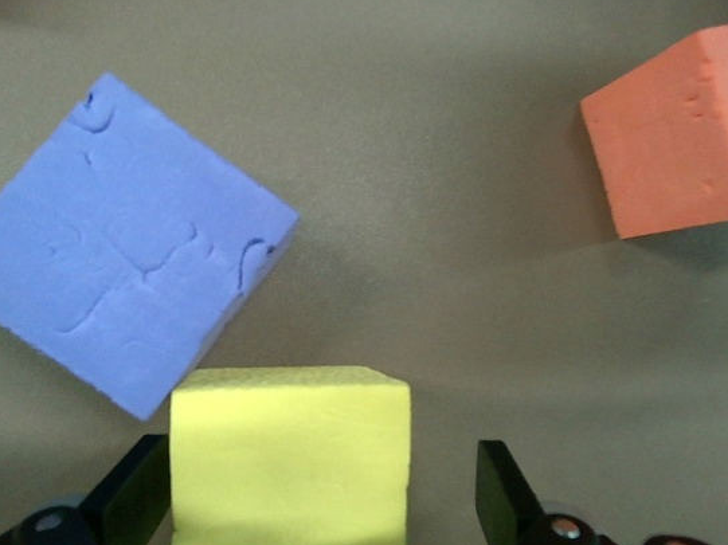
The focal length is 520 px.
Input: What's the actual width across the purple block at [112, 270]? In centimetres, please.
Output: roughly 5.8 centimetres
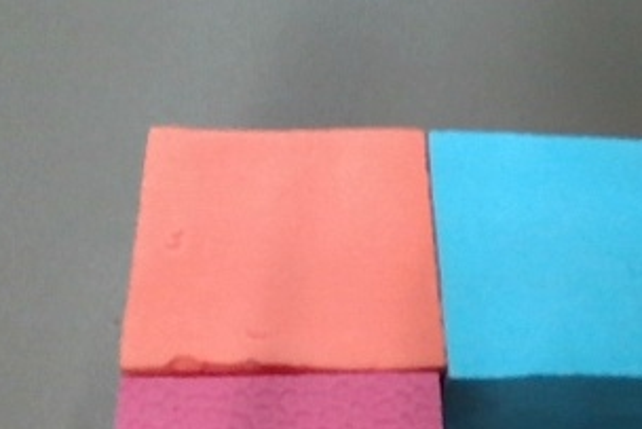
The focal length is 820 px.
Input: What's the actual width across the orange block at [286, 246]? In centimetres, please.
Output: roughly 6.1 centimetres
